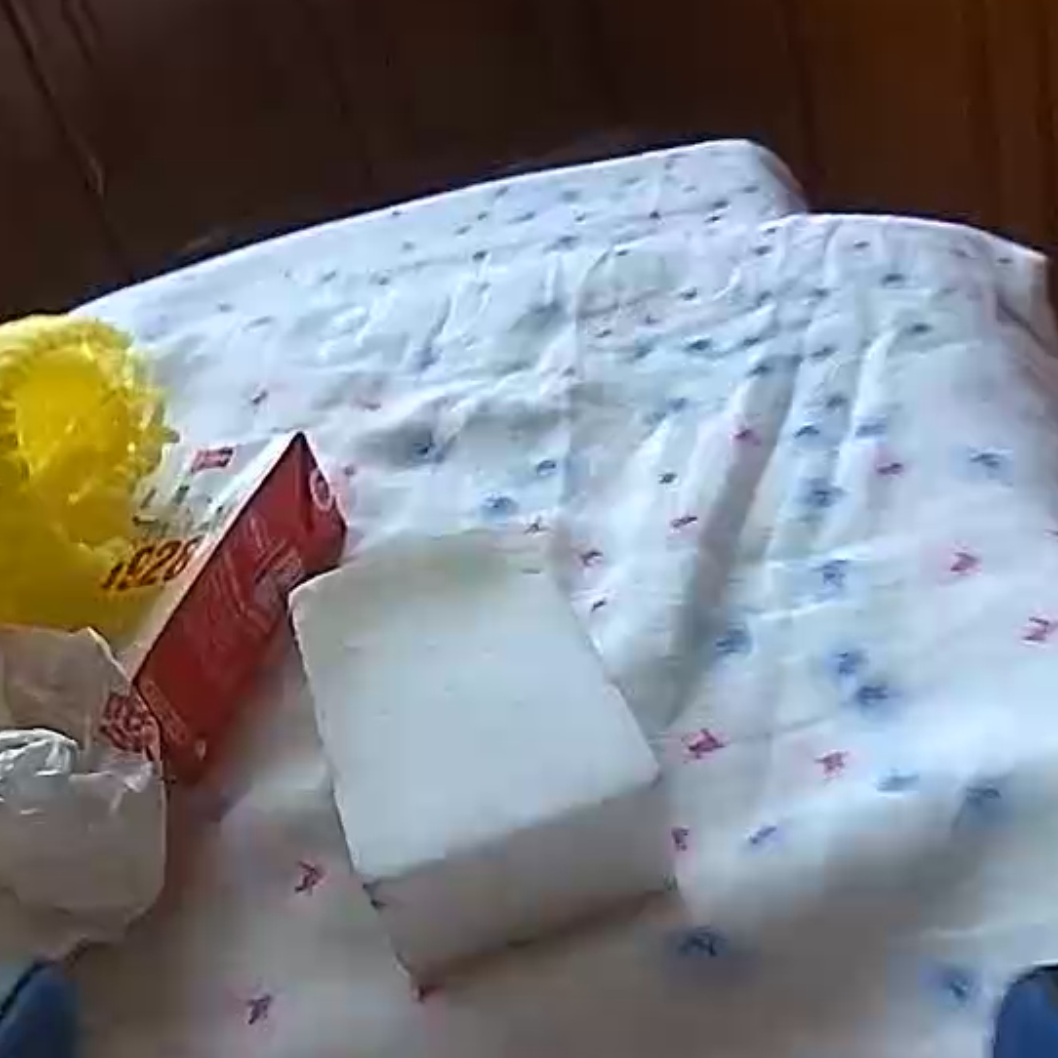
1. Locate the red box with one point.
<241, 604>
2. Let me know the depth of the foam block at <485, 760>. Answer in a sentence.
The estimated depth of the foam block at <485, 760> from the camera is 0.186 m.
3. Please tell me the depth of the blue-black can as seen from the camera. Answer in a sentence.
I don't see any blue-black can in this image.
